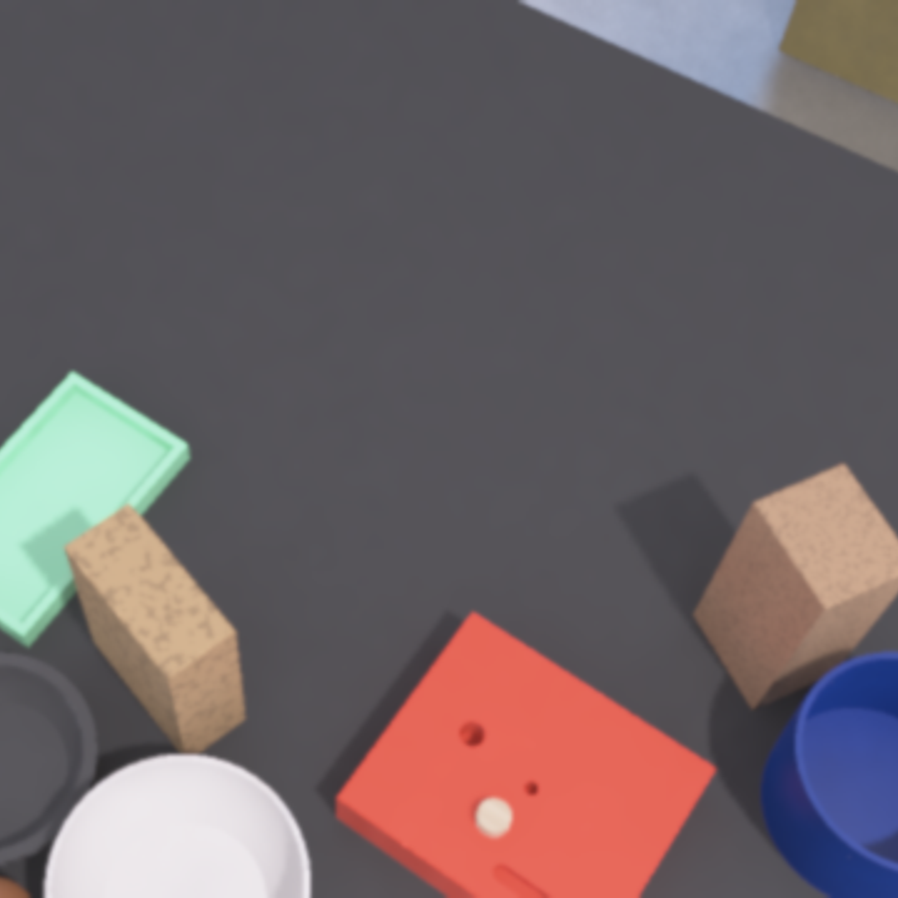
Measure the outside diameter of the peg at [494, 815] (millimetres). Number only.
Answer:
12
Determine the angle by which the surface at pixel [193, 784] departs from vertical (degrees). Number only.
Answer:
23
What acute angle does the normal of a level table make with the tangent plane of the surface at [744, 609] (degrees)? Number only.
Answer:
0
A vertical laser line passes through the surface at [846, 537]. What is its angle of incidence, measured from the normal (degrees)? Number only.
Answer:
0
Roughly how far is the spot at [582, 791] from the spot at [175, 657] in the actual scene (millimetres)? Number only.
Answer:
163
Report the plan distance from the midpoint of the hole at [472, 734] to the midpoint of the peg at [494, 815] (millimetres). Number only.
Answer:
34
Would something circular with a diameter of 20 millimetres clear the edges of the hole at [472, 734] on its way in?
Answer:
No.
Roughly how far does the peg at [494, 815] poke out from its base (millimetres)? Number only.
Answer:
7
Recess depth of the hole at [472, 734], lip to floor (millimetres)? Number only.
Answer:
13
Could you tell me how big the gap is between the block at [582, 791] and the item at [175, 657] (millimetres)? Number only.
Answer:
52
